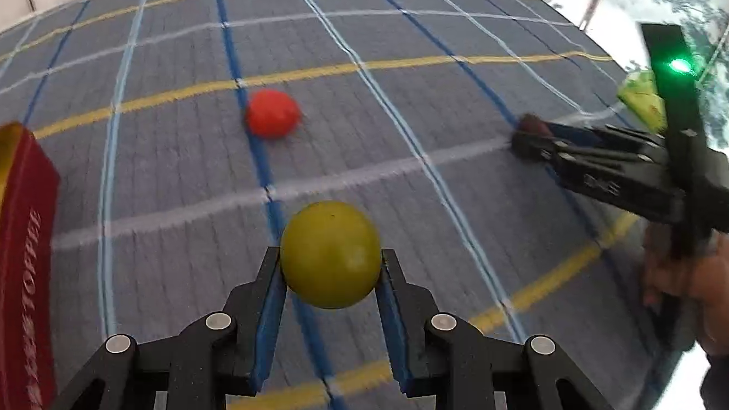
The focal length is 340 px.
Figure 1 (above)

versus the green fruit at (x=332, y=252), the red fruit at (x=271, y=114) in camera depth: farther
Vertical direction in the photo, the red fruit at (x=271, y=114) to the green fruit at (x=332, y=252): down.
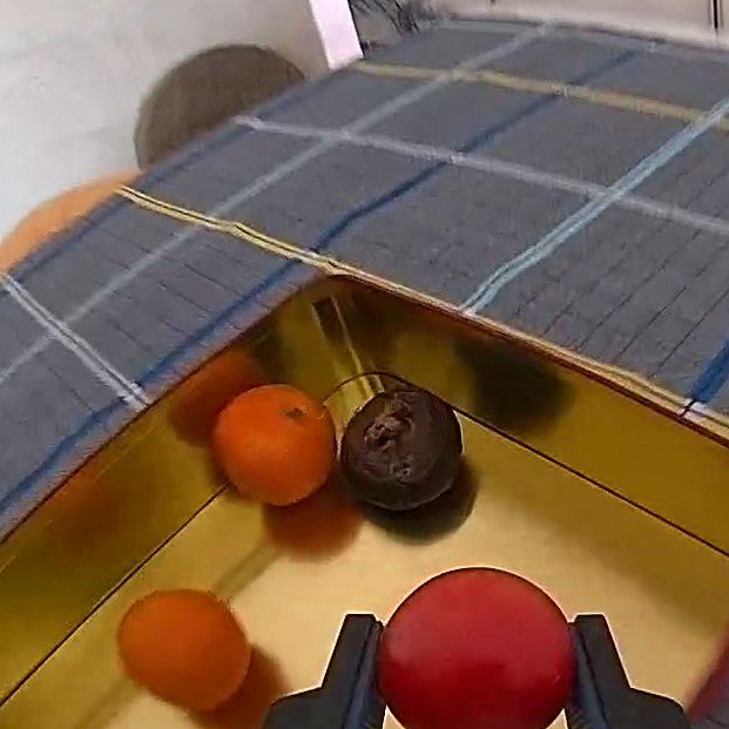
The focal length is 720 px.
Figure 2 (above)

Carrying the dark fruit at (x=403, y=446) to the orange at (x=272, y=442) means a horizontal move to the left in the frame.
